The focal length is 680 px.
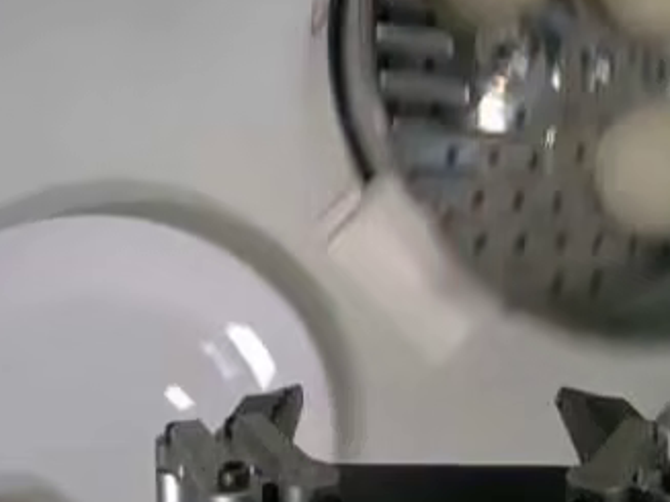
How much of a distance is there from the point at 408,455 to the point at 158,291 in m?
0.225

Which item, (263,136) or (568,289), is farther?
(263,136)

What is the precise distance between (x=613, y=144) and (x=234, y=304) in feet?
0.867

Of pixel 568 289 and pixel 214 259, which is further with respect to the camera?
pixel 214 259

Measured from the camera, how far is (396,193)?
302 millimetres

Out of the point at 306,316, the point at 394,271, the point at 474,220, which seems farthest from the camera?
the point at 306,316

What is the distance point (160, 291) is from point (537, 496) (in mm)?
354

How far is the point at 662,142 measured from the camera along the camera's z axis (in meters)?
0.341

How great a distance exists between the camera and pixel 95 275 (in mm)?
456

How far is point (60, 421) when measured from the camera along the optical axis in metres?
0.466

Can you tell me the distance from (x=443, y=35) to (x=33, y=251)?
11.15 inches

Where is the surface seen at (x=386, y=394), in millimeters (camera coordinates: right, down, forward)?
(40, 108, 514)

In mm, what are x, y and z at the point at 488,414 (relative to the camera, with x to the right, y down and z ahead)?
(123, 131, 534)

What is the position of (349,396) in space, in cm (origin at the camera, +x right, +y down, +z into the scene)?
(1.2, 10.8, 50.8)

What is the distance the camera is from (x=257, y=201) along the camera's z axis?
0.483 metres

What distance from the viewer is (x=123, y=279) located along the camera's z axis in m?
0.460

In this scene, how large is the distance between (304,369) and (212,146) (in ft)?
0.549

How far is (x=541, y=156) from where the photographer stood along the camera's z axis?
1.204ft

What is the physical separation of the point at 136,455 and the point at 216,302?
0.390 feet

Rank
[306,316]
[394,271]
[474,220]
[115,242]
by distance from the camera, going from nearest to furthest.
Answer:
1. [394,271]
2. [474,220]
3. [115,242]
4. [306,316]

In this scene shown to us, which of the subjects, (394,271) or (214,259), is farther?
(214,259)

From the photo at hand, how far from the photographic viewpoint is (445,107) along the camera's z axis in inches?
13.91

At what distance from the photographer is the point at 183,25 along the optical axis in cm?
46.5
